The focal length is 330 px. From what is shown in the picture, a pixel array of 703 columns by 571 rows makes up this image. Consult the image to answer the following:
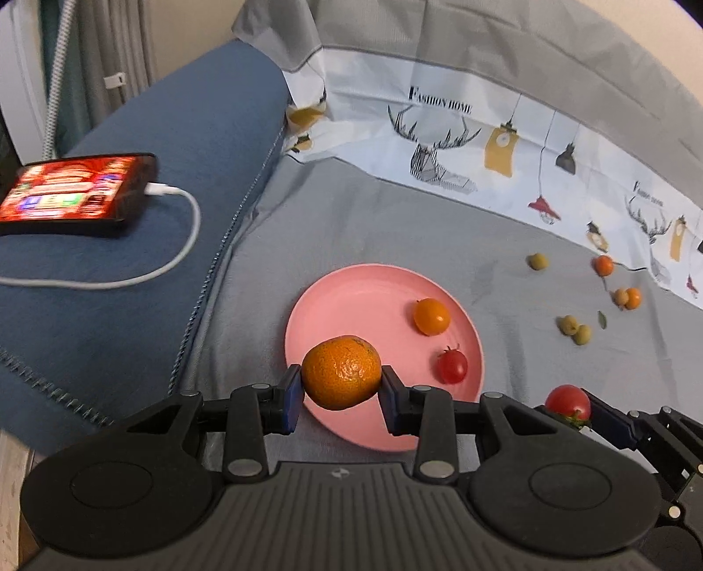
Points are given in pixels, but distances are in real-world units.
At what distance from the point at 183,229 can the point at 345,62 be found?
0.464m

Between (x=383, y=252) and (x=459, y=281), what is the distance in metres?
0.105

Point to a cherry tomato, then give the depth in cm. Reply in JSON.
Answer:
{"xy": [451, 366], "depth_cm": 30.6}

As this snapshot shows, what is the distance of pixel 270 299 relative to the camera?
0.328 m

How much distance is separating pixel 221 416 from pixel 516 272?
1.473 ft

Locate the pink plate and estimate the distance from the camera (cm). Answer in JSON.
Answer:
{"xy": [351, 299], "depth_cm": 35.1}

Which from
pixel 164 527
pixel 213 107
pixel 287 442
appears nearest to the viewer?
pixel 164 527

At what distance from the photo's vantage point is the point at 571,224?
0.523 meters

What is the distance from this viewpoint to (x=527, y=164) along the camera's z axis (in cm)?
56.1

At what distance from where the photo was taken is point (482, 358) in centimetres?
31.2

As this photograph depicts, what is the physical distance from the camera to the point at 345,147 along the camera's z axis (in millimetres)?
524

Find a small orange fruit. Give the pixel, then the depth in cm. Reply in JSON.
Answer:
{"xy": [431, 316], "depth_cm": 33.0}

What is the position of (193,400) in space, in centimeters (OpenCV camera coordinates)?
(-4.5, 3.2, 8.8)

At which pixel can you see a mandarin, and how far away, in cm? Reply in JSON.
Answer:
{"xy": [340, 371], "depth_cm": 12.4}

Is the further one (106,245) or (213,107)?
(213,107)

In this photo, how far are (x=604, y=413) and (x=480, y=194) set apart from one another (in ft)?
1.515

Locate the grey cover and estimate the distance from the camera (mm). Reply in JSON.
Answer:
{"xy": [395, 229], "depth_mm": 438}

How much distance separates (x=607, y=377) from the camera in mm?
341

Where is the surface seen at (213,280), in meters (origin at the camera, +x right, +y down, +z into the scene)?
(-0.132, -0.013, 0.316)

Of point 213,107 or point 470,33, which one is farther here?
point 470,33

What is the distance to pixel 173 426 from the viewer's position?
7.2 cm

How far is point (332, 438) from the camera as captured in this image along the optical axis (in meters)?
0.269
